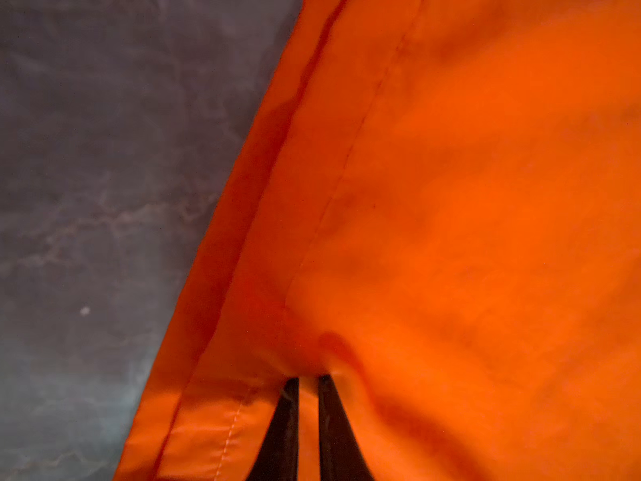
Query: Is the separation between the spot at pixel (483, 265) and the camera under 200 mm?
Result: yes
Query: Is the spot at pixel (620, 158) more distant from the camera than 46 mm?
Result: yes
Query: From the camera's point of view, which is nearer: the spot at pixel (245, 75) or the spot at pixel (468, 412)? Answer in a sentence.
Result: Of the spot at pixel (245, 75) and the spot at pixel (468, 412), the camera is closer to the spot at pixel (245, 75).
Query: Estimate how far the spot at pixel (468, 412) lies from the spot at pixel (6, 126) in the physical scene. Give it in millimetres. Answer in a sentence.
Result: The segment joining the spot at pixel (6, 126) and the spot at pixel (468, 412) has a length of 165 mm.
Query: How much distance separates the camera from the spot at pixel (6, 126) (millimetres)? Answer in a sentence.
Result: The distance between the camera and the spot at pixel (6, 126) comes out to 60 mm.
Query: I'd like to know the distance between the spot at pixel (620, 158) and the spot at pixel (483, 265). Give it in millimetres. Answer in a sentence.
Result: The segment joining the spot at pixel (620, 158) and the spot at pixel (483, 265) has a length of 55 mm.
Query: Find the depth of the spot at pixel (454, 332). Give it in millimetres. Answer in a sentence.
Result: The camera is separated from the spot at pixel (454, 332) by 98 mm.
